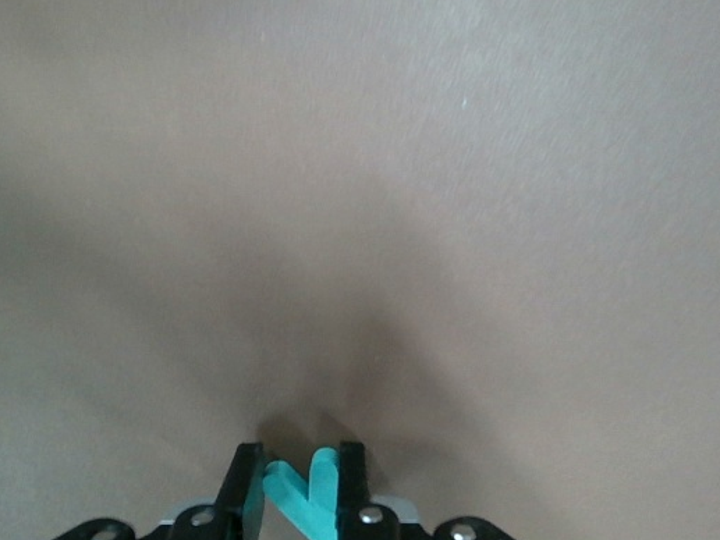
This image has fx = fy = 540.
The real-world distance between point (307, 244) and point (492, 459) is approximately 8.0 cm.
The depth of point (492, 459) is 15.4 cm.
A straight line from point (548, 458) to point (456, 242) would be 6.7 cm long.
Straight-line distance, point (106, 496) to point (470, 20): 17.1 cm.
